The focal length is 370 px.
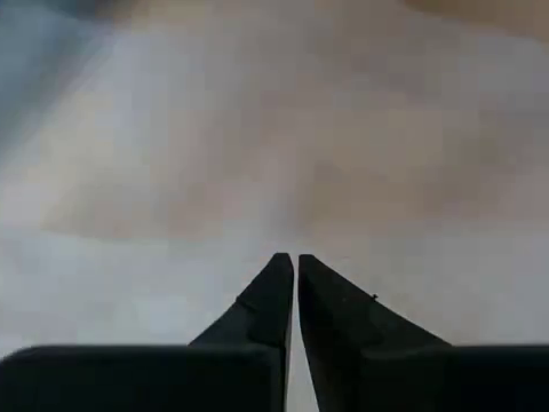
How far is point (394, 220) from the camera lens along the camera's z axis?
217 mm

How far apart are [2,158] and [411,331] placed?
0.411 metres

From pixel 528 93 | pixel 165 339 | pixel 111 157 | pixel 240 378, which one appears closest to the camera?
pixel 240 378

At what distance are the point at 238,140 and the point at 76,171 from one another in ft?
0.506

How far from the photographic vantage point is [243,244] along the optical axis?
0.806 feet

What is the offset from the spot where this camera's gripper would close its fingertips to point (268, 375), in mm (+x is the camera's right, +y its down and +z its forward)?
(-7, -4, -75)

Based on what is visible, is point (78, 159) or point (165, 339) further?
point (78, 159)

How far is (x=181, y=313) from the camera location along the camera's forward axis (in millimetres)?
250

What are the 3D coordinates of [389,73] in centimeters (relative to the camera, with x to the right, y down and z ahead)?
(7.3, -8.4, 23.7)

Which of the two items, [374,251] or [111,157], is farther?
[111,157]

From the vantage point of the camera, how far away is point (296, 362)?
0.713 ft

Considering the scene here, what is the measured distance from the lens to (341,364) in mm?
66

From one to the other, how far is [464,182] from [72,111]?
1.054ft

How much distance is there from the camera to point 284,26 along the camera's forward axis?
27.2cm

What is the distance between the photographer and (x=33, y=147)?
1.108ft

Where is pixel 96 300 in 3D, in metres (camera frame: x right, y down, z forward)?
(-0.135, 0.072, 0.275)

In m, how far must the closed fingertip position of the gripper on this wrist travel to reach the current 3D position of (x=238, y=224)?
0.144

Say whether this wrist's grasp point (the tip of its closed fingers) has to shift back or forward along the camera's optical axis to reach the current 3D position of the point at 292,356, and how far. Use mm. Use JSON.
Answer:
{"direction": "forward", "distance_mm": 109}

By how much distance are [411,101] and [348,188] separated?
0.214ft

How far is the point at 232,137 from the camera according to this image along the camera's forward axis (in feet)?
0.874

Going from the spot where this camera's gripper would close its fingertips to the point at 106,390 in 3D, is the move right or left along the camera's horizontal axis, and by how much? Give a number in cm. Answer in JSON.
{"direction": "left", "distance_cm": 2.3}

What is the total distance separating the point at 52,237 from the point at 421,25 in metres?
0.321

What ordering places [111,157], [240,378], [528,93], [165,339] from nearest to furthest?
[240,378], [528,93], [165,339], [111,157]

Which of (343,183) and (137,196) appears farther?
(137,196)

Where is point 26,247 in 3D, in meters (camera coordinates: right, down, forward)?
(-0.215, 0.036, 0.311)

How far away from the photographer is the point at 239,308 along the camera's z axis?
0.232 ft

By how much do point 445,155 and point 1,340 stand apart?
0.365 meters
